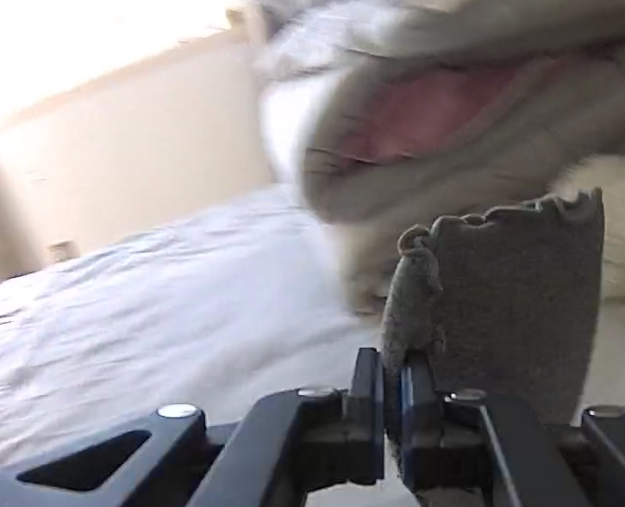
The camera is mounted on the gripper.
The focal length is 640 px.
Input: Estimate the distance between the camera and the surface at (x=356, y=73). Report lengths in inches. Number only.
Output: 25.2
Input: Estimate the distance between the camera and the surface at (x=421, y=55). Report lengths in inches. Number only.
Output: 23.4
Input: Quick one: depth of the surface at (x=96, y=218) in inches? Number only.
Output: 100.7
Input: please estimate depth for the surface at (x=43, y=335)
Report lengths in inches. Number only.
Output: 38.9
Input: Of the two, the surface at (x=158, y=264) and the surface at (x=383, y=493), which is closest to the camera?
Output: surface at (x=383, y=493)
Input: Checking: how far is the surface at (x=589, y=454) from my camera right now in inches? Number only.
Output: 3.1
